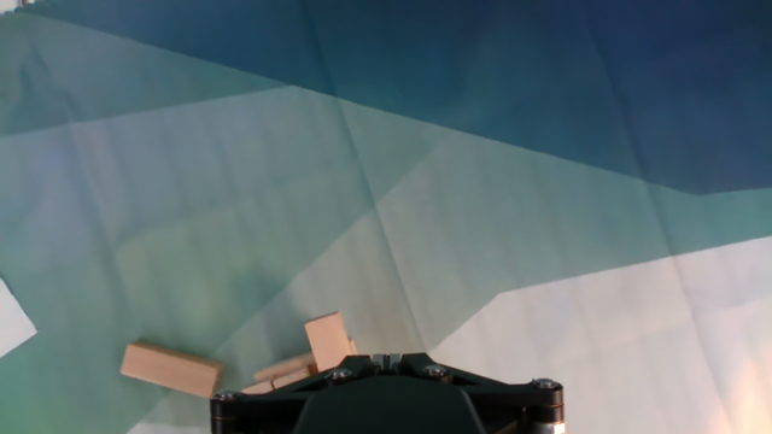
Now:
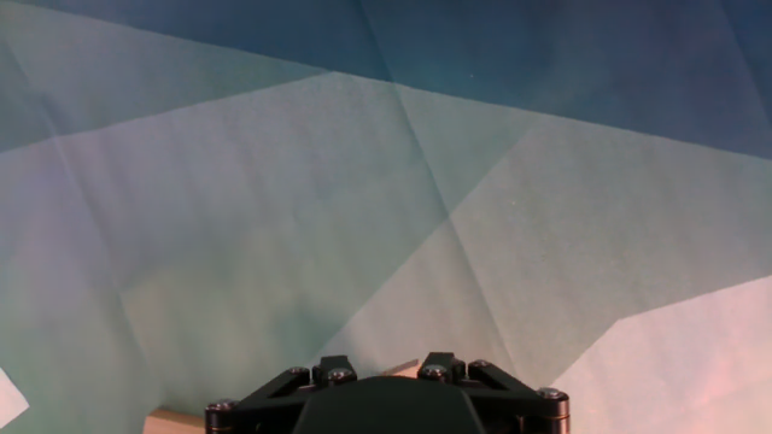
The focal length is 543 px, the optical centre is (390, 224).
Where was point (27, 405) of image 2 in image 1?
[36, 331]
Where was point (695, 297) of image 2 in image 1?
[561, 280]
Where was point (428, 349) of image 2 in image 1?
[352, 308]
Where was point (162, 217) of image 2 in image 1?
[149, 192]
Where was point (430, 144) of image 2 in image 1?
[363, 147]
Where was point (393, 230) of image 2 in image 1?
[330, 214]
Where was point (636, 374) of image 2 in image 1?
[511, 337]
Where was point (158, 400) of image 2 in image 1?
[138, 334]
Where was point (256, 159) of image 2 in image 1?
[226, 151]
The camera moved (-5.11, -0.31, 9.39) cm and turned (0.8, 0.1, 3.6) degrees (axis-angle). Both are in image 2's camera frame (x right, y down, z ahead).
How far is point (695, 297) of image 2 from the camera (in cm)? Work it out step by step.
In image 1: (561, 280)
Lens distortion: small
Without the rotation = (561, 280) rotated by (-0.8, -0.1, -3.6) degrees = (564, 277)
Parallax in x = 564 - 695 = -131 px
Pixels from centre = 564 - 390 = 174 px
Depth = (focal length · move right - pixels from centre · move ahead) / parallax = (543 · (-5.11) - 174 · 9.39) / (-131) = (-2774.73 - 1633.86) / (-131) = -4408.59 / (-131) = 33.7 cm
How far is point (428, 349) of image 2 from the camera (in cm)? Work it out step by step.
In image 1: (352, 308)
Lens distortion: small
Without the rotation = (352, 308) rotated by (-0.8, -0.1, -3.6) degrees = (357, 318)
Parallax in x = 357 - 428 = -71 px
Pixels from centre = 357 - 390 = -33 px
Depth = (focal length · move right - pixels from centre · move ahead) / parallax = (543 · (-5.11) - (-33) · 9.39) / (-71) = (-2774.73 - (-309.87)) / (-71) = -2464.86 / (-71) = 34.7 cm
